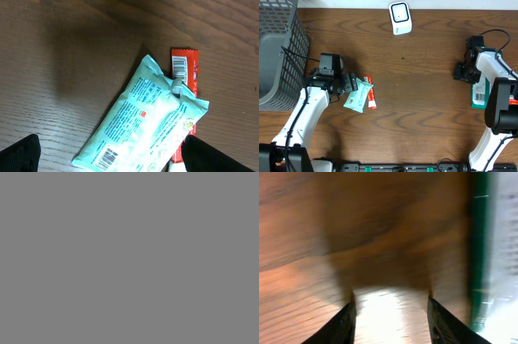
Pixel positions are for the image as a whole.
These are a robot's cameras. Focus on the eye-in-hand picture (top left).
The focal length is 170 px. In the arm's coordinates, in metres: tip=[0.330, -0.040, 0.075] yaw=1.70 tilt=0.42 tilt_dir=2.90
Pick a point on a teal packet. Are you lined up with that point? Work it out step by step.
Teal packet: pixel (148, 122)
Spot straight below the gripper: (96, 110)
Gap right in the image ~ 0.047 m
Gap up in the image ~ -0.008 m
Image right, in the arm's axes = (cos(yaw), sin(yaw)) = (cos(1.70), sin(1.70)) = (-0.129, 0.992)
Image up, in the arm's axes = (-sin(yaw), cos(yaw)) = (-0.992, -0.129)
Move = gap right * image right + gap up * image up = 0.047 * (-0.129, 0.992) + (-0.008) * (-0.992, -0.129) = (0.002, 0.048) m
Goal = tip + move = (0.330, -0.040) + (0.002, 0.048) = (0.332, 0.008) m
Length of the move = sqrt(0.002**2 + 0.048**2) = 0.048 m
Lined up (within 0.02 m)? 0.048 >= 0.02, so no
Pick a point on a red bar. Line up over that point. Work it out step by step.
Red bar: pixel (187, 67)
Spot straight below the gripper: (96, 110)
Gap right in the image ~ 0.095 m
Gap up in the image ~ 0.045 m
Image right, in the arm's axes = (cos(yaw), sin(yaw)) = (cos(1.70), sin(1.70)) = (-0.129, 0.992)
Image up, in the arm's axes = (-sin(yaw), cos(yaw)) = (-0.992, -0.129)
Move = gap right * image right + gap up * image up = 0.095 * (-0.129, 0.992) + 0.045 * (-0.992, -0.129) = (-0.057, 0.088) m
Goal = tip + move = (0.330, -0.040) + (-0.057, 0.088) = (0.273, 0.048) m
Length of the move = sqrt((-0.057)**2 + 0.088**2) = 0.105 m
Lined up before the move (within 0.02 m)? 0.105 >= 0.02, so no
